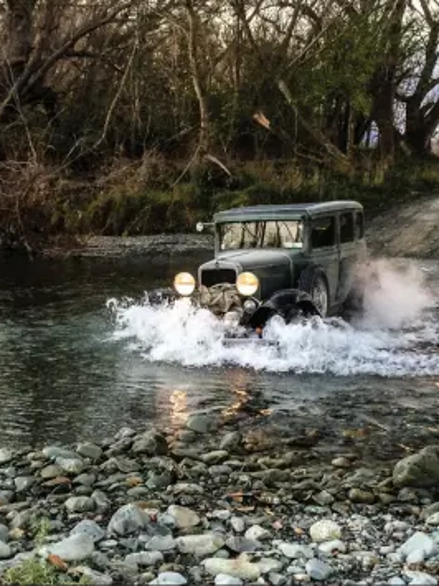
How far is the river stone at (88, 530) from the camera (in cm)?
542.2
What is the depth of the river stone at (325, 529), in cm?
550.4
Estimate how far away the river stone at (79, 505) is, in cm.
598.8
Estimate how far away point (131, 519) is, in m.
5.570
